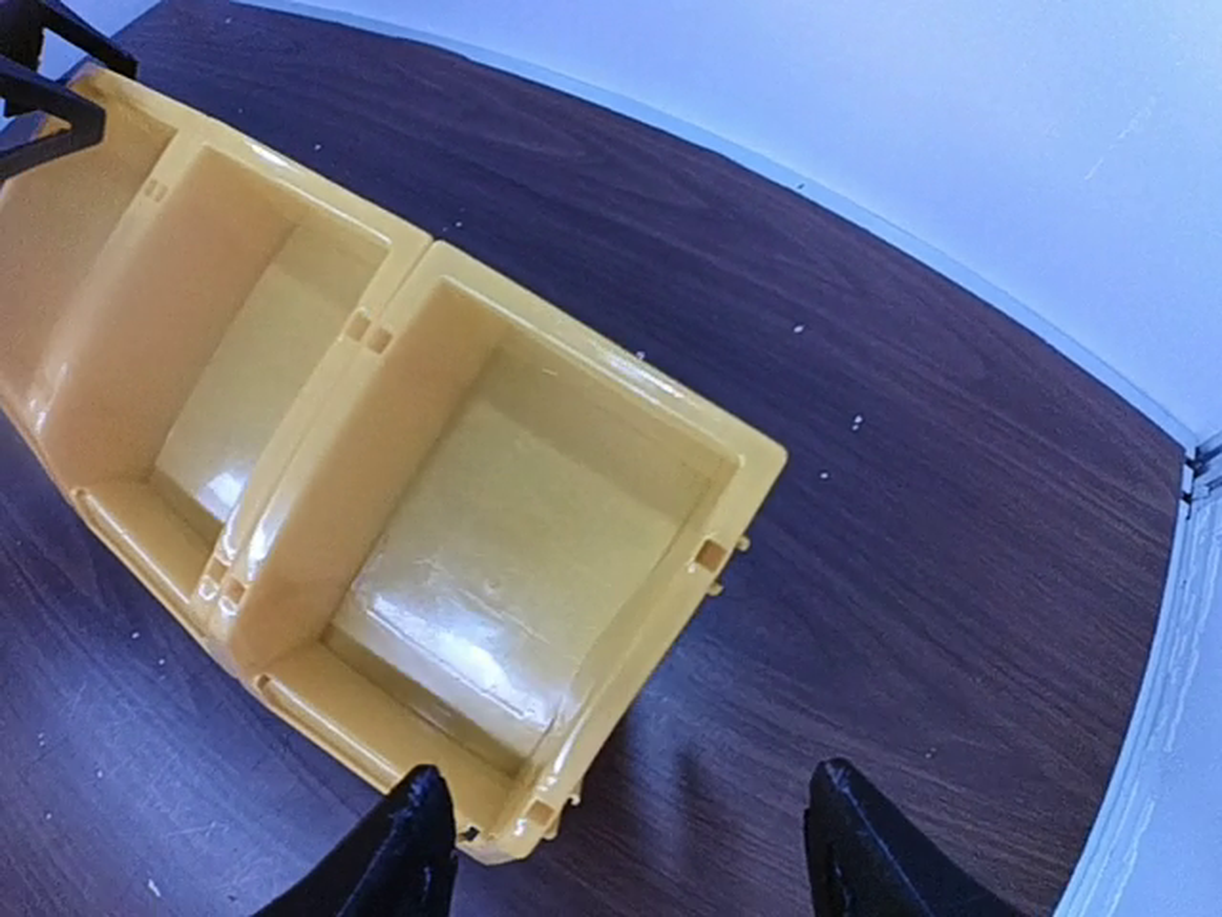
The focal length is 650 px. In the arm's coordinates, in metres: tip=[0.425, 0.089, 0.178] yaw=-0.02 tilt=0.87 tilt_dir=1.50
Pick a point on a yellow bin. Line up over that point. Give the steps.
Yellow bin: at (239, 438)
Spot straight below the gripper: (609, 770)
Gap right in the picture ~ -0.136 m
Gap up in the picture ~ 0.107 m
Picture right, in the arm's axes = (cos(yaw), sin(yaw)) = (cos(-0.02), sin(-0.02)) = (1.000, -0.020)
Picture up, in the arm's axes = (-sin(yaw), cos(yaw)) = (0.020, 1.000)
Move = gap right * picture right + gap up * picture up = -0.136 * (1.000, -0.020) + 0.107 * (0.020, 1.000) = (-0.134, 0.110) m
Target = tip + move = (0.425, 0.089) + (-0.134, 0.110) = (0.291, 0.199) m
Length of the move = sqrt((-0.134)**2 + 0.110**2) = 0.173 m
Lined up already (within 0.02 m)? 0.173 >= 0.02, so no
